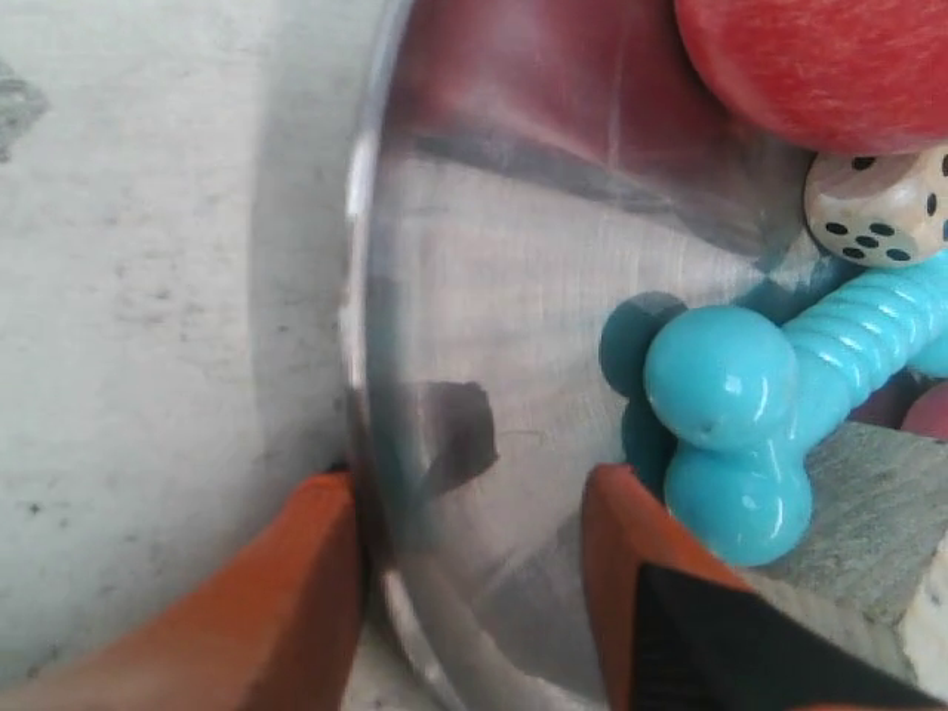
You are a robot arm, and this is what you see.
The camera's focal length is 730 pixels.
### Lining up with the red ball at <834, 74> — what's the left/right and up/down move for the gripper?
0.060 metres right, 0.067 metres up.

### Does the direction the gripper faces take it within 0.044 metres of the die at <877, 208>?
No.

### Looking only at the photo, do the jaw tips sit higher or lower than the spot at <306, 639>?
Higher.

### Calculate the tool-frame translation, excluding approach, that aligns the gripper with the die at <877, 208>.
0.091 metres right, 0.037 metres up.

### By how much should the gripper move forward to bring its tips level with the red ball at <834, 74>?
0.032 metres.

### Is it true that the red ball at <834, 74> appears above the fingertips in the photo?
Yes.

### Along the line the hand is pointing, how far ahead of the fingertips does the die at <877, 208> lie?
0.066 metres.

